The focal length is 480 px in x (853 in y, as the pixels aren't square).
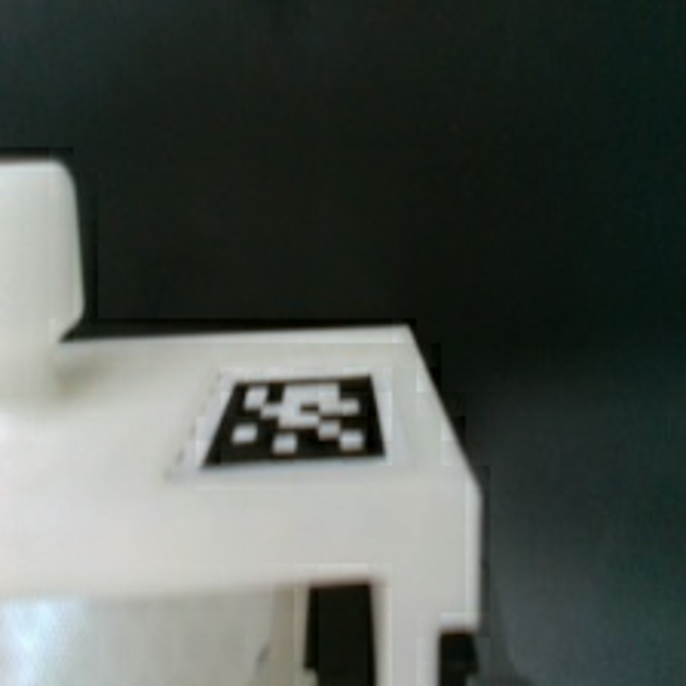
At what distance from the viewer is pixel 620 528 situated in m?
0.101

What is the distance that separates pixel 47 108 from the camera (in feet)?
0.287

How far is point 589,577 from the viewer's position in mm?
102

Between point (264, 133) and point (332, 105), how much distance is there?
1.3 centimetres

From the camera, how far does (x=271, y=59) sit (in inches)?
3.45

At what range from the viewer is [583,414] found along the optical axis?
0.319ft

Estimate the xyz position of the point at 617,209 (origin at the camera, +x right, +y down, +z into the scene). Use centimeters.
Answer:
(5.1, -1.4, 9.3)

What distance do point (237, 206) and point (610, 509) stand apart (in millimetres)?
83

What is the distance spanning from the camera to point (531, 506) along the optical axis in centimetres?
9.9

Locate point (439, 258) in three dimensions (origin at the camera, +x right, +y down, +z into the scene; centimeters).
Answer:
(1.8, -0.9, 9.3)

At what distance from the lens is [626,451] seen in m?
0.099

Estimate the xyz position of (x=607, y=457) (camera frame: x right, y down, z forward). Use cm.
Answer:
(5.3, 1.4, 9.9)

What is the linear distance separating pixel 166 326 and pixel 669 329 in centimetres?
9.8

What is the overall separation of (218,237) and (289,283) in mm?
14

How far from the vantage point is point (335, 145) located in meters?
0.090

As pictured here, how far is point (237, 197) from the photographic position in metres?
0.090
